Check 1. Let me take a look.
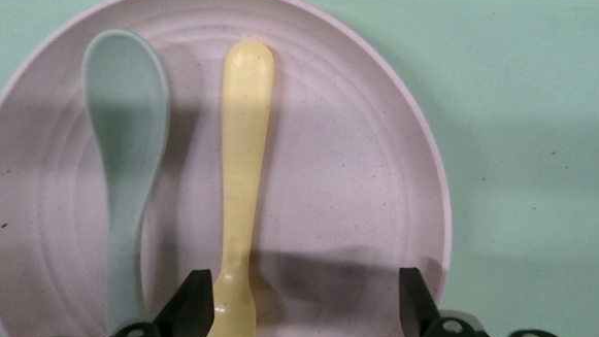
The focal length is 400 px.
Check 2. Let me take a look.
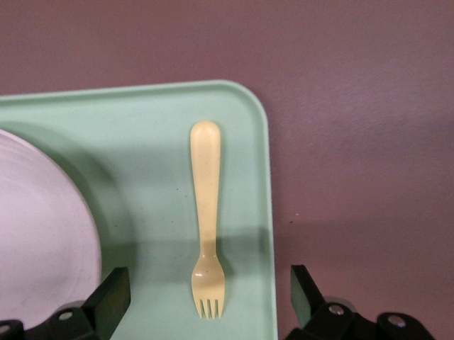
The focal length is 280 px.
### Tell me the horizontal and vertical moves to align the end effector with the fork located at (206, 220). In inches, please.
0.2 in to the left; 0.7 in up

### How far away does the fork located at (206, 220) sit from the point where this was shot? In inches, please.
about 8.2 in

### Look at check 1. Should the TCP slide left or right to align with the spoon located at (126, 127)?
left

